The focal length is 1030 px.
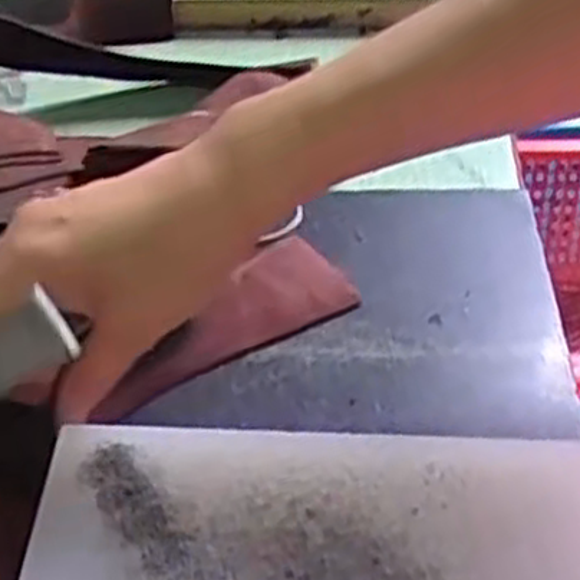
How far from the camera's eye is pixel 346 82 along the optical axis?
37.8cm

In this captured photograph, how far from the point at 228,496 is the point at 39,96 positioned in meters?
0.381

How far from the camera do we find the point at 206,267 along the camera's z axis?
377 mm

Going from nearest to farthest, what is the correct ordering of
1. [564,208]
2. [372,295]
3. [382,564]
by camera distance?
[382,564]
[372,295]
[564,208]

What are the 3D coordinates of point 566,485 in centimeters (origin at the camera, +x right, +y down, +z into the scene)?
(9.7, 6.9, 36.3)

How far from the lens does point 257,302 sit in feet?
1.554

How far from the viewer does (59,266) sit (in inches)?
14.04

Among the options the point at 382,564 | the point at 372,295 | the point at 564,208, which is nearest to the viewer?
the point at 382,564

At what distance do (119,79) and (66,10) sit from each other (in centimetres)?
8.1

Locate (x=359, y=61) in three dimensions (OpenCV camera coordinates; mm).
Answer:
(25, -83, 383)

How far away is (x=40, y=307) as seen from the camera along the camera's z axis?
0.293 meters

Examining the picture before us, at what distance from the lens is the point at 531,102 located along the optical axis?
1.321 ft

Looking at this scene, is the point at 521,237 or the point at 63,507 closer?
the point at 63,507

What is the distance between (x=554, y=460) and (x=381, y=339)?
0.113m

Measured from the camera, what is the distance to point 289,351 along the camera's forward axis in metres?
0.461

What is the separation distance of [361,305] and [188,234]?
5.46 inches

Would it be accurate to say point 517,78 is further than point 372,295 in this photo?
No

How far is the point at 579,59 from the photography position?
397mm

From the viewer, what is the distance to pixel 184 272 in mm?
373

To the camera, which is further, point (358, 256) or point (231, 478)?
point (358, 256)

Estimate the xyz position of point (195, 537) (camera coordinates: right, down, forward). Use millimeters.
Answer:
(-32, 85, 345)

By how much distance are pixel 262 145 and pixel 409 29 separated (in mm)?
69

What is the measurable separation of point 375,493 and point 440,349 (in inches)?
4.73
